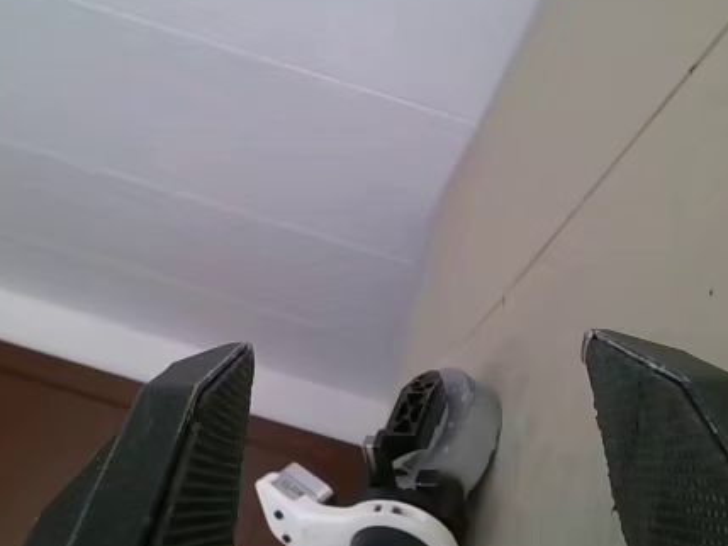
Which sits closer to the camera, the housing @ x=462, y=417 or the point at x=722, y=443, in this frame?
point at x=722, y=443
